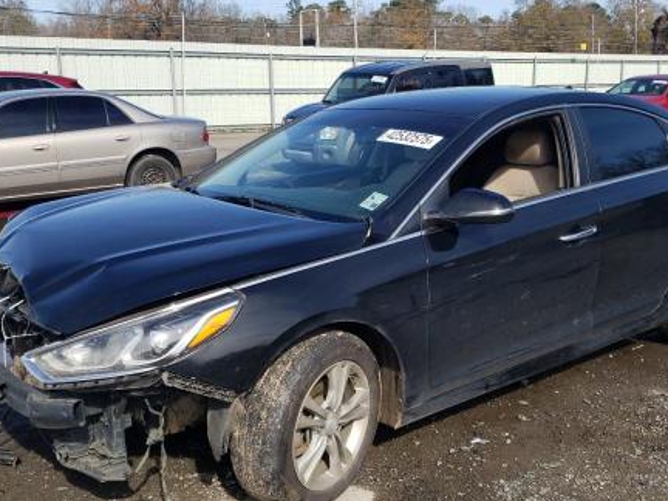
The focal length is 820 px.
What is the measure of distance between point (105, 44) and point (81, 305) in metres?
23.4

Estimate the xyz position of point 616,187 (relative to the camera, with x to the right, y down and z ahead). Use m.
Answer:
(1.54, -0.34, 4.42)

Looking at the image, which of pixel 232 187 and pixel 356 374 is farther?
pixel 232 187

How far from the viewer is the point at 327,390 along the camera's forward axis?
334 cm

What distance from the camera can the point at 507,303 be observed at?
3.87m

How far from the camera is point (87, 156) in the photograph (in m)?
10.5

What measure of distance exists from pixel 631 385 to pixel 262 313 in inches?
104

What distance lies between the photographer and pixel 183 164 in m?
11.2

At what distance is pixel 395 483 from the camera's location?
3.58 metres

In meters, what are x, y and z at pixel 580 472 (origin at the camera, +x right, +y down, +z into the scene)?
(1.13, 1.02, 3.67)

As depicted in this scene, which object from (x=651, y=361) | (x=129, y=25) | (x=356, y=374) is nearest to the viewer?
(x=356, y=374)

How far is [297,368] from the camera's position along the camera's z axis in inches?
123

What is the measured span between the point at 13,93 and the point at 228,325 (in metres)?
8.43

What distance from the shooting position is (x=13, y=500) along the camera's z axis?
11.4 feet

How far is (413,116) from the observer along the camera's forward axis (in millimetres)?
4195

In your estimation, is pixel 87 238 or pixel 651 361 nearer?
pixel 87 238

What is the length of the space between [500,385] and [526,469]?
44 cm

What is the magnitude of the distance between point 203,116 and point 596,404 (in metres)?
21.8

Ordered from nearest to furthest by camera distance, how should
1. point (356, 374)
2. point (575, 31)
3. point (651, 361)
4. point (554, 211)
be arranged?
1. point (356, 374)
2. point (554, 211)
3. point (651, 361)
4. point (575, 31)

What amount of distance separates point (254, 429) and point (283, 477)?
0.77 feet

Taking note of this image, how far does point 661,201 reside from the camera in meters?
4.64

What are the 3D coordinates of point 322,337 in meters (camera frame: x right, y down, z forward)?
(-0.05, 0.35, 3.24)

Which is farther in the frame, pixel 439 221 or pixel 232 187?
pixel 232 187
